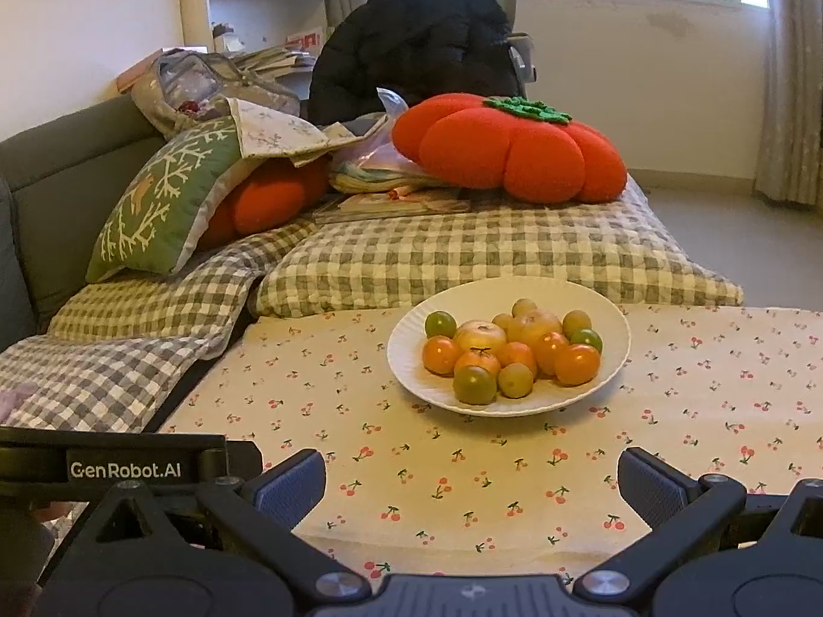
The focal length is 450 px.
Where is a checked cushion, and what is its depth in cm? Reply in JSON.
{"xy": [475, 257], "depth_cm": 52.1}
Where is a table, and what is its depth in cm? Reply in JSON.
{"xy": [749, 396], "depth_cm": 35.3}
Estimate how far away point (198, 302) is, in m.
0.513
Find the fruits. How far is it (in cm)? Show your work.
Location: (512, 354)
Edge pixels: (498, 351), (536, 361)
Span in pixels = √((536 - 498)² + (361 - 351)²) = 39 px
Physical span ≈ 3.3 cm
Distance from the camera = focal length × physical span / span in pixels = 450 × 3.3 / 39 = 38.1 cm
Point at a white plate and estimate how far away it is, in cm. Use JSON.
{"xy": [609, 317], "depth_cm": 40.4}
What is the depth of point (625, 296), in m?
0.492
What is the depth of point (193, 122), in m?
0.775
